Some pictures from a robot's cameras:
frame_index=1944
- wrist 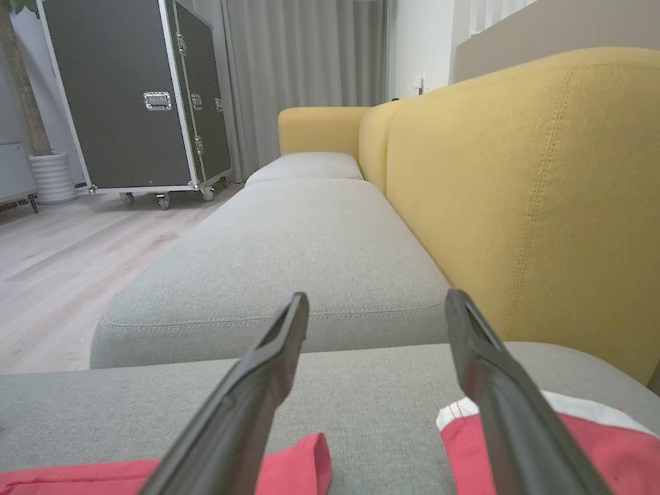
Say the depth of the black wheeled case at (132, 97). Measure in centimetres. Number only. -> 226.7
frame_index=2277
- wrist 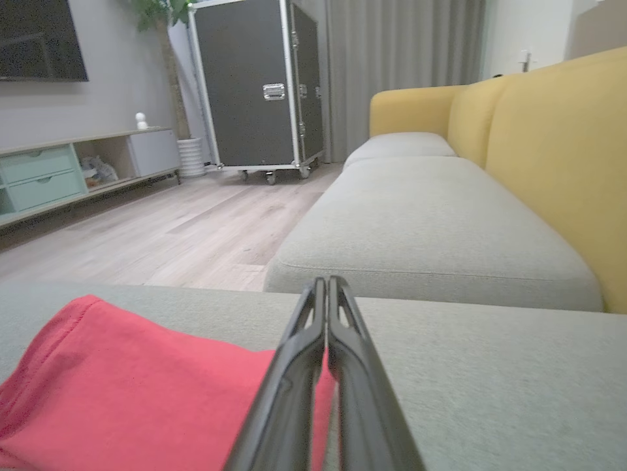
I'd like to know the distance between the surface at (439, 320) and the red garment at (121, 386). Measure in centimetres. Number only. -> 28.4
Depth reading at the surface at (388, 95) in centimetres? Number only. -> 257.5
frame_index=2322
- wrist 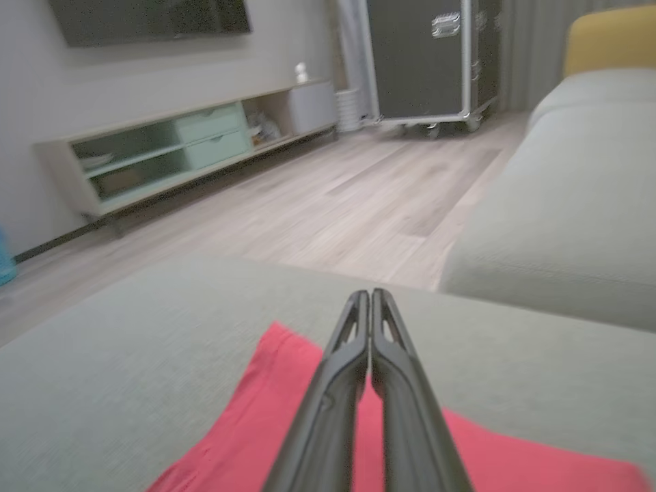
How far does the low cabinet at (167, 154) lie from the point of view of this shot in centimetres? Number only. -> 213.8
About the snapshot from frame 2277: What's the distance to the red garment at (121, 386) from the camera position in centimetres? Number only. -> 19.4
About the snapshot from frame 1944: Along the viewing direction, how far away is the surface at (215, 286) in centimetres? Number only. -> 52.6
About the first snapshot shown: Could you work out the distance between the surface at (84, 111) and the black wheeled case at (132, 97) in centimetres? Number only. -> 31.4
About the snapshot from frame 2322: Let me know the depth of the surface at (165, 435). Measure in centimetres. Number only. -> 23.7
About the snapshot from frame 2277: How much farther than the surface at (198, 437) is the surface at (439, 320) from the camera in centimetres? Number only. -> 15.9
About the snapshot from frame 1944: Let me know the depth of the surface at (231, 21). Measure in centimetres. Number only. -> 311.1
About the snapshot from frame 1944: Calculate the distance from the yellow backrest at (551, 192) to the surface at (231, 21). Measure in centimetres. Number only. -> 347.7
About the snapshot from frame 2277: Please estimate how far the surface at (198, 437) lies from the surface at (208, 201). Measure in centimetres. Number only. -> 234.5
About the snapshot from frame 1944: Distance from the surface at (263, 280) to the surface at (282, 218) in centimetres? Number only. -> 29.3
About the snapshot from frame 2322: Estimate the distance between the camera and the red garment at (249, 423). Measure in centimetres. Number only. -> 17.4
